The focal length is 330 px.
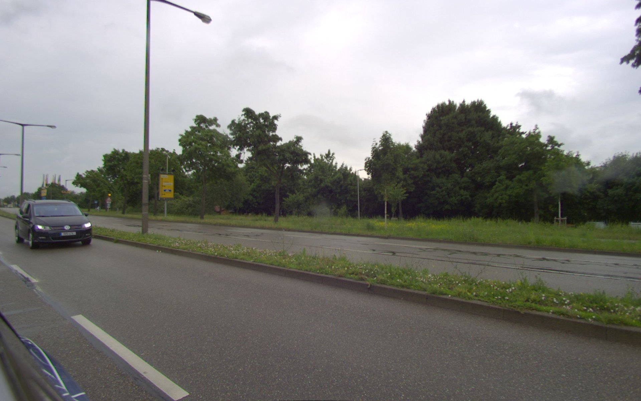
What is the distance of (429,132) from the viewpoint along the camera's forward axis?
43053 millimetres

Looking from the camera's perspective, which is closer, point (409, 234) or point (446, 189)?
point (409, 234)

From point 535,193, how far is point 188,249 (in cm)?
3391

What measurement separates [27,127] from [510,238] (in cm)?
4644

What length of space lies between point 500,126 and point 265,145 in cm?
2886

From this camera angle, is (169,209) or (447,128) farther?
(169,209)

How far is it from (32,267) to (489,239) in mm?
16979

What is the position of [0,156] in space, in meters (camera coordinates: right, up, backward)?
(-54.95, 7.28, -58.06)

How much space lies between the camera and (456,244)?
16131mm

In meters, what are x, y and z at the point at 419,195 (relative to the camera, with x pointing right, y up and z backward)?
(12.73, 0.49, -40.61)

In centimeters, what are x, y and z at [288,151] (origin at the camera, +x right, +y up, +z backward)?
(-203, 347, -2510)

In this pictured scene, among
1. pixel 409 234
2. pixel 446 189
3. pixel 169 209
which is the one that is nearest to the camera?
pixel 409 234

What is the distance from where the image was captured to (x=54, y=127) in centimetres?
3787

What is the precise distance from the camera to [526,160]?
32.6 m

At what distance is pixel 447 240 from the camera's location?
54.5 feet

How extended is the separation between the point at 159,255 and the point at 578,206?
39.8 metres

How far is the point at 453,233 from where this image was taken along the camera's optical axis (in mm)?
17259

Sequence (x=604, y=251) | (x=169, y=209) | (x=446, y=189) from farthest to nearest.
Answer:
1. (x=169, y=209)
2. (x=446, y=189)
3. (x=604, y=251)

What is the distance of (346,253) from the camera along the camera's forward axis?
438 inches

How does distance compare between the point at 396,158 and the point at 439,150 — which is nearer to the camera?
the point at 396,158

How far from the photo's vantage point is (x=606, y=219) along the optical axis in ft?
108

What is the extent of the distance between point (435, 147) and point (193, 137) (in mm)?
27609

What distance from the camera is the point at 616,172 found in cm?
3165
